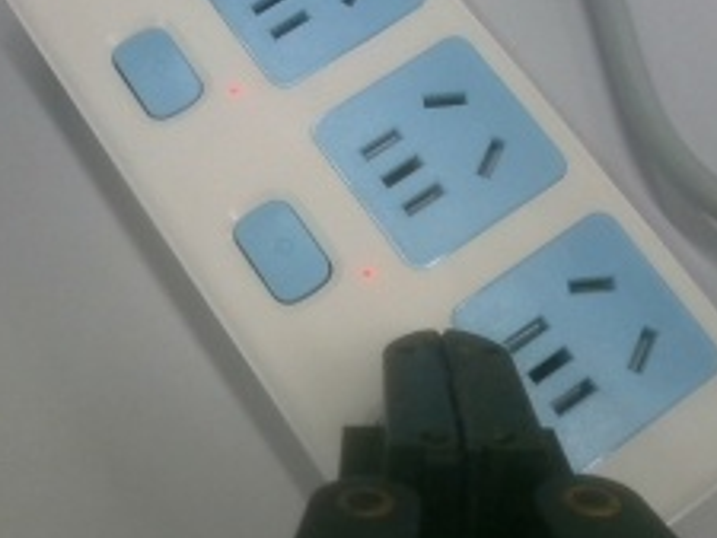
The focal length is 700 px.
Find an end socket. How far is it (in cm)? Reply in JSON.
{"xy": [587, 345], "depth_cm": 11.6}
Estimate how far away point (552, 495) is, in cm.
7.3
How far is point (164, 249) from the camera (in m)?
0.151
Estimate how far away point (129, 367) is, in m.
0.145
